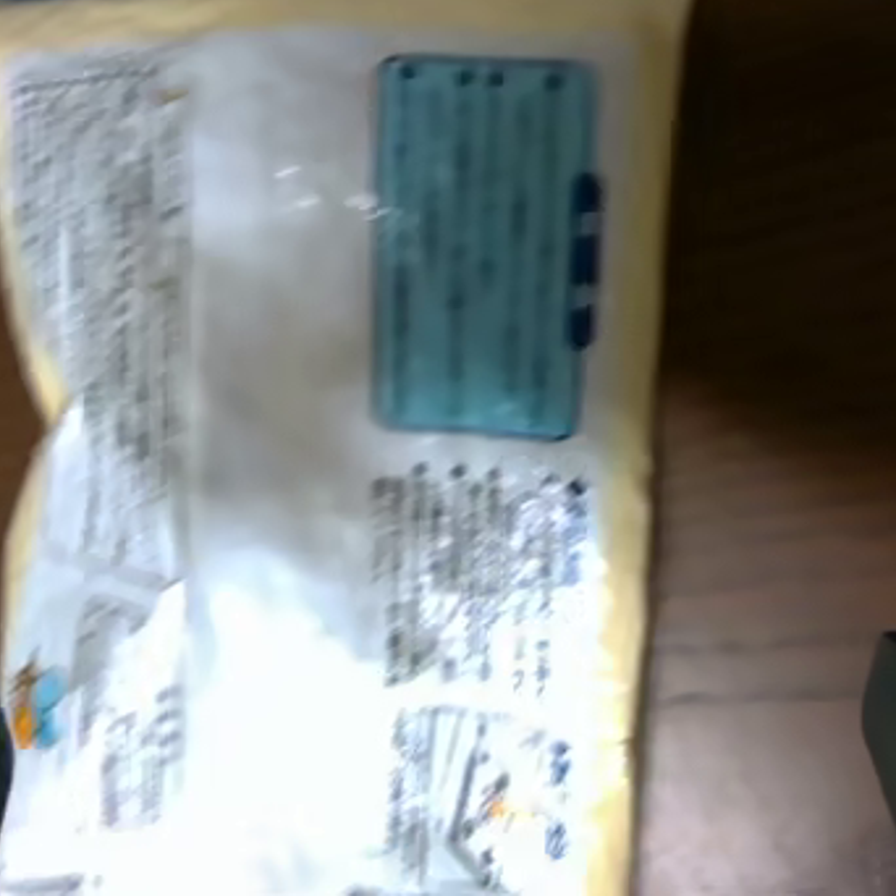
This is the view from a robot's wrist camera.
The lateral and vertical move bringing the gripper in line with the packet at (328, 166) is 1.5 centimeters left and 5.0 centimeters up.
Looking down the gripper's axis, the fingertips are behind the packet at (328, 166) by 8.4 centimeters.
